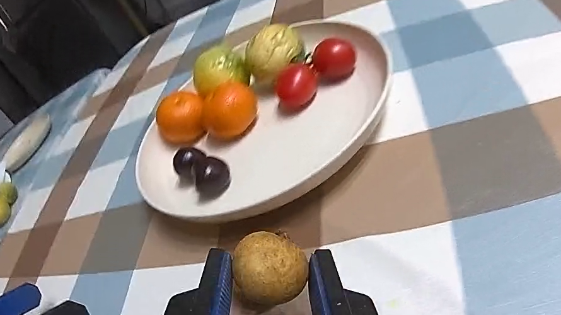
> Could you tell me the width of the tomato at 332,61? Tell me briefly.
roughly 0.033 m
> Depth of the tomato at 332,61 from the viewer? Tell me briefly.
0.271 m from the camera.
> Depth of the plate at 287,155 from the viewer? Tell me briefly.
Maybe 0.252 m.
